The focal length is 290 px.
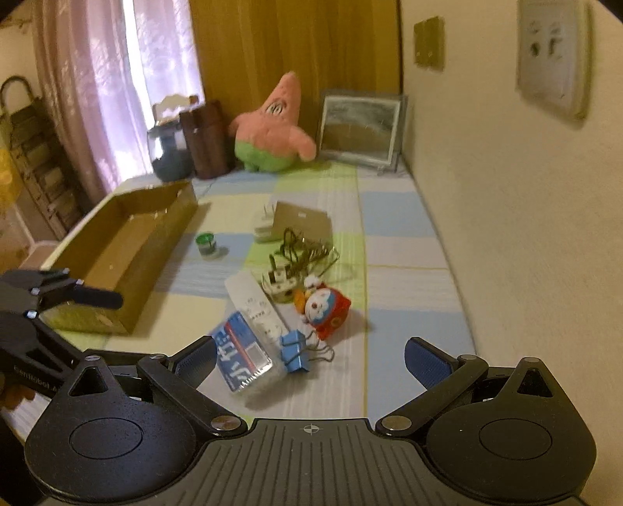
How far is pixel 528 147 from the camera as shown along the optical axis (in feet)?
0.540

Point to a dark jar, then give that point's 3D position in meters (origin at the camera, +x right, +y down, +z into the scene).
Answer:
[169,155], at (-0.377, -0.304, 0.672)

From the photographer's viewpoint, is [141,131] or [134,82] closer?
[134,82]

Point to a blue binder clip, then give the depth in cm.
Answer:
(295, 350), 27.3 cm

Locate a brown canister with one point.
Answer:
(205, 138)

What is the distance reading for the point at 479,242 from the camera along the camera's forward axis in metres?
0.280

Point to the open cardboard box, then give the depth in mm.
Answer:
[129,249], 485 mm

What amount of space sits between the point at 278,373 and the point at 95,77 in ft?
7.028

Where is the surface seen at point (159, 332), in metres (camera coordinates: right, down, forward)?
(-0.195, 0.082, 0.334)

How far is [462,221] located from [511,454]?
34.4 centimetres

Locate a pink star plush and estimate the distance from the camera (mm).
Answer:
[272, 129], 582 mm

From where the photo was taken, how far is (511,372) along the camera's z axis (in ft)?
0.241

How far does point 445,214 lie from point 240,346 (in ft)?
1.098

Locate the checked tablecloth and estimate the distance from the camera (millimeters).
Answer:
(405, 249), 409 millimeters

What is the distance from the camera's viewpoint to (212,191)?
625 millimetres

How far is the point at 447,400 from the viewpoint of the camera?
0.209 ft

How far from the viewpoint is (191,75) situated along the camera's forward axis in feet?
4.153

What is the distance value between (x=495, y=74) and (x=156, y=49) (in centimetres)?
179.4

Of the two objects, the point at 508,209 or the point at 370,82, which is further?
the point at 370,82

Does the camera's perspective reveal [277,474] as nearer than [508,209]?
Yes

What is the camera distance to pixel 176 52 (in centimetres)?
116.5

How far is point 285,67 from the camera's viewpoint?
581 millimetres

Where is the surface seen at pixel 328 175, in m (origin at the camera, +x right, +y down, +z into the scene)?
(0.039, -0.206, 0.619)
